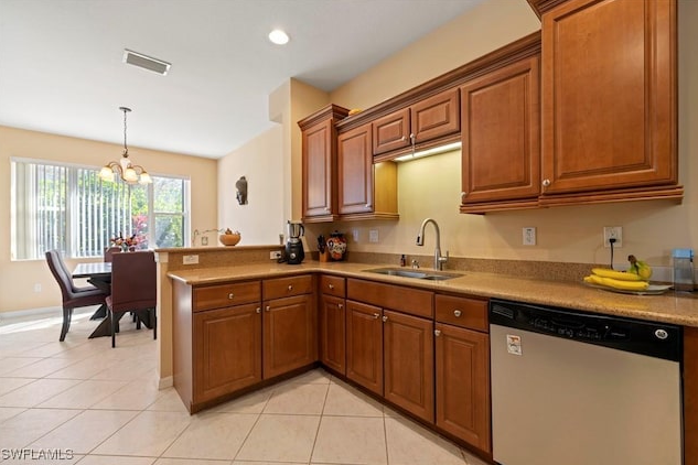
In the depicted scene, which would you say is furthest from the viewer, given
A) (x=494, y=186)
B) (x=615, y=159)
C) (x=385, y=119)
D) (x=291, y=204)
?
(x=291, y=204)

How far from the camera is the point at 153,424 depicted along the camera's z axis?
1.88 meters

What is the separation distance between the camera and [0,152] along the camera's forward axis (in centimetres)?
419

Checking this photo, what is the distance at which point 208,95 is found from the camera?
137 inches

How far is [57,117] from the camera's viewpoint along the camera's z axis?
3949 millimetres

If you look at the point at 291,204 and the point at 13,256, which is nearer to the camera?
the point at 291,204

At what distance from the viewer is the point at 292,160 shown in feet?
10.3

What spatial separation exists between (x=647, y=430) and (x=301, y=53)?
10.4 feet

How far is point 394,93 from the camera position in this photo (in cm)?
275

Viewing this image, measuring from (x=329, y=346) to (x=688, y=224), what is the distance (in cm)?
224

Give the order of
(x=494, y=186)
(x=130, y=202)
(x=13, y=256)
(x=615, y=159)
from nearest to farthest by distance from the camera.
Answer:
(x=615, y=159) → (x=494, y=186) → (x=13, y=256) → (x=130, y=202)

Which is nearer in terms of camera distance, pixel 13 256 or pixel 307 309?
pixel 307 309

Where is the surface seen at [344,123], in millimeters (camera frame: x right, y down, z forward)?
(-40, -981, 2748)

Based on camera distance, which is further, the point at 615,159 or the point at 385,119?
the point at 385,119

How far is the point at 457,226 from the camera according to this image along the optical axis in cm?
230

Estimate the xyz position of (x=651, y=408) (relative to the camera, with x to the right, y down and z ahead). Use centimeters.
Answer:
(106, 61, 106)

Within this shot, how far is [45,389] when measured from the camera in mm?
2306

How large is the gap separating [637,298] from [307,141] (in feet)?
8.97

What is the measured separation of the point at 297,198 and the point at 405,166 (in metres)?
1.17

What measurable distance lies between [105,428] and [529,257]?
9.25 ft

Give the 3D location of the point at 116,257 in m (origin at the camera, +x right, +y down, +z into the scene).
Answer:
(-2.34, 0.25, 3.07)

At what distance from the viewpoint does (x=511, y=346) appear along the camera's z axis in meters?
1.40

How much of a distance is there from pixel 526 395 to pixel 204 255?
2.37m
